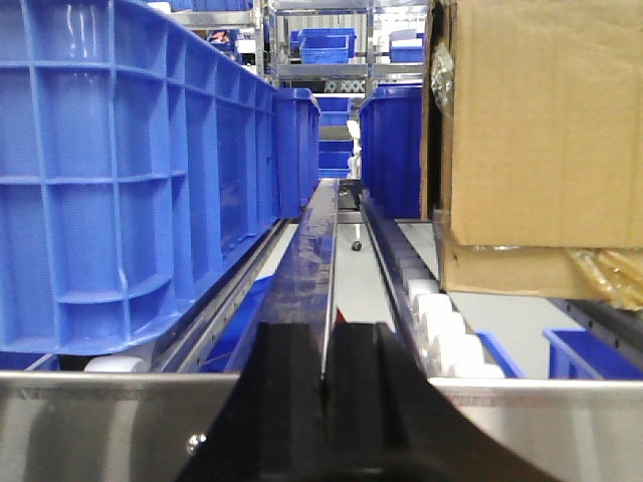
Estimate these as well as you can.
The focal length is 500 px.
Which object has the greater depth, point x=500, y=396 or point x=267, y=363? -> Point x=500, y=396.
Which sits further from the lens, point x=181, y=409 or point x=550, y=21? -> Point x=550, y=21.
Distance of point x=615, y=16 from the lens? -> 28.3 cm.
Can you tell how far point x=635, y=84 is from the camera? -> 28.8 cm.
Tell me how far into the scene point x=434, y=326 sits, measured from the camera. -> 28.0 cm.
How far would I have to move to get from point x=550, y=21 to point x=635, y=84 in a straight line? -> 6.1 cm.
